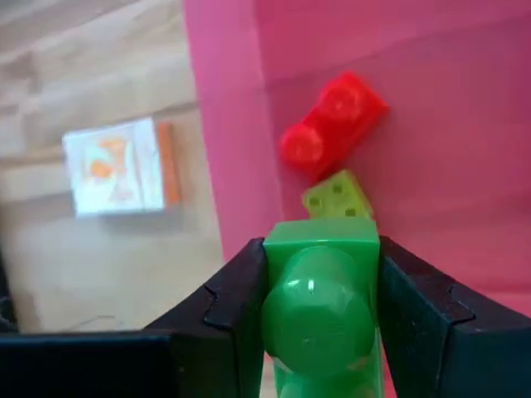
What's the red brick at x=333, y=119's width?
approximately 0.036m
nearer the camera? the red brick at x=333, y=119 or the printed card
the red brick
The small yellow-green brick at x=336, y=199 is how far from the camera?
approximately 0.214m
How far does the red brick at x=333, y=119 extend at its longest?
approximately 0.061m
